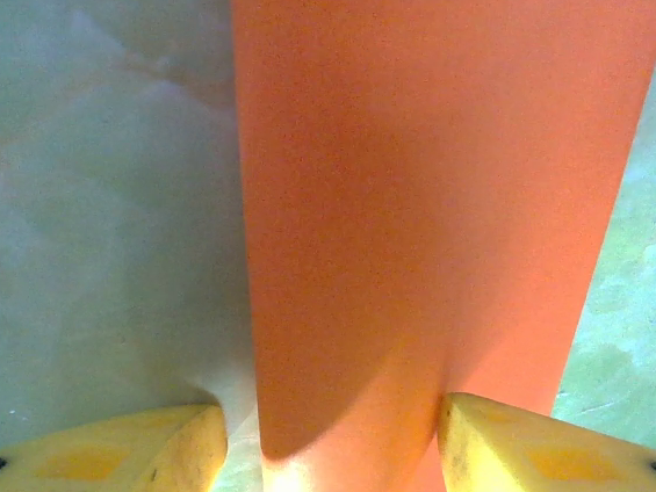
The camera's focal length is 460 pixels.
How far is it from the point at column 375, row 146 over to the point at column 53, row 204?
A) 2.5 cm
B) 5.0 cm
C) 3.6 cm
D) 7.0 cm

B)

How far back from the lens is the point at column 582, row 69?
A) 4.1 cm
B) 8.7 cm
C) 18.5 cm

B)

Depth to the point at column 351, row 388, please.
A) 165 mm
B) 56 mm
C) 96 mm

C)

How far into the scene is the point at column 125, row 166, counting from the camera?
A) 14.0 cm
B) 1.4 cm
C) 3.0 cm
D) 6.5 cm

D)

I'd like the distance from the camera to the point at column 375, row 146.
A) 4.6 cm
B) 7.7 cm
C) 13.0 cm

B)

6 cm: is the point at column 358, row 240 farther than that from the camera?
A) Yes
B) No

A)

